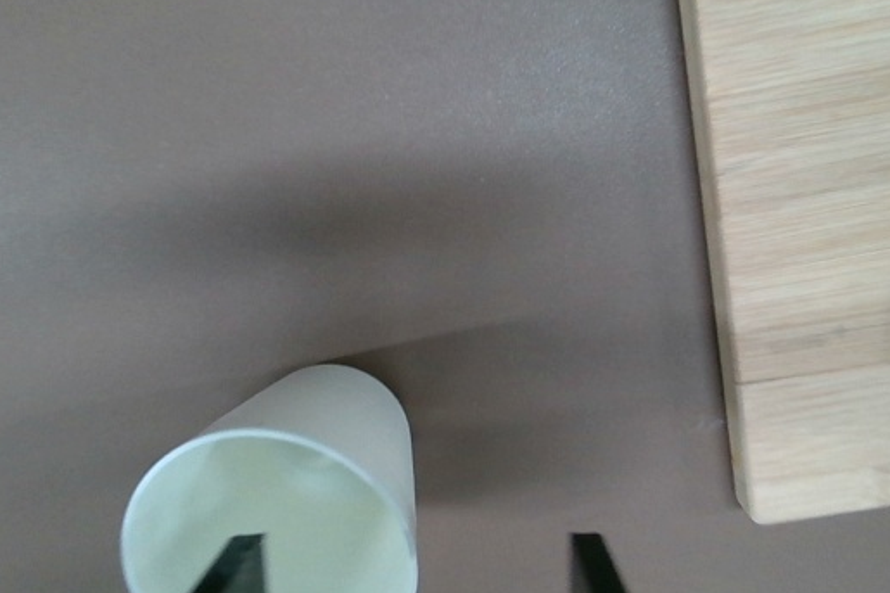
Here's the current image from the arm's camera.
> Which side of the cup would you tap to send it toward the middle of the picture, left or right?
Left
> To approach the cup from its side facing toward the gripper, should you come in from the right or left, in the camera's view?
Right
